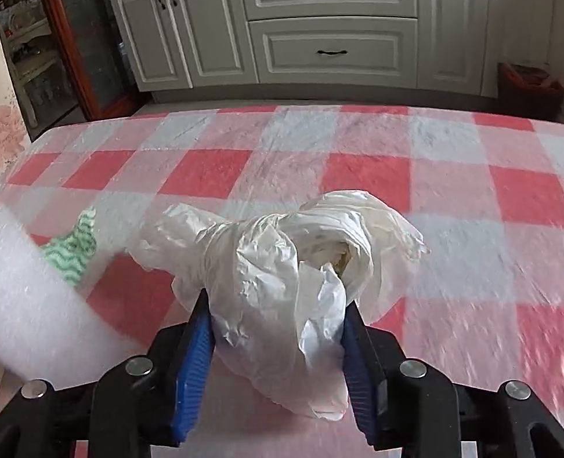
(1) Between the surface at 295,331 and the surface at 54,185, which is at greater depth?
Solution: surface at 54,185
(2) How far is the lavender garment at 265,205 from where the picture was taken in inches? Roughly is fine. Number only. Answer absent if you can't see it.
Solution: absent
